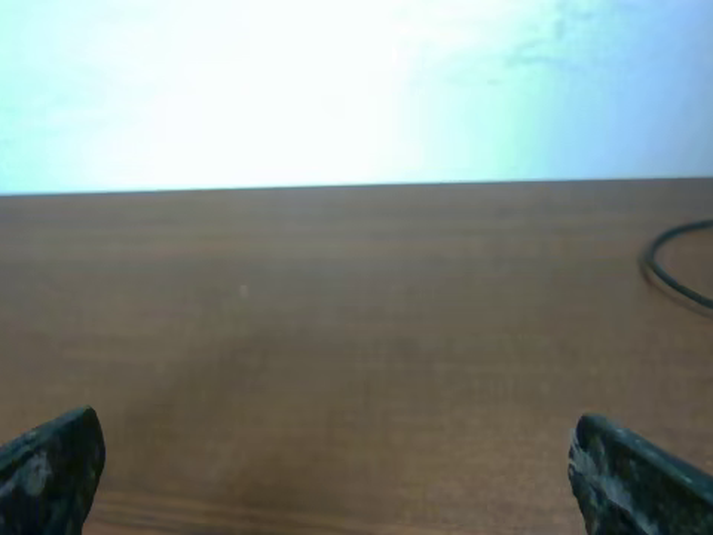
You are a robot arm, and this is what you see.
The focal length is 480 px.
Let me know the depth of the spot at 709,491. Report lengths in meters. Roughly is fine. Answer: 0.07
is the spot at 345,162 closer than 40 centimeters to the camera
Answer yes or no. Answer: no
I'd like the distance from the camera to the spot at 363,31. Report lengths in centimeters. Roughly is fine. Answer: 48
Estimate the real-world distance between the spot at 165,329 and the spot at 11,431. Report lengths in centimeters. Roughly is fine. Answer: 12
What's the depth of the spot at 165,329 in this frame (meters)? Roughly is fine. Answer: 0.39
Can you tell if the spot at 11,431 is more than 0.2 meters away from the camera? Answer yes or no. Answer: yes
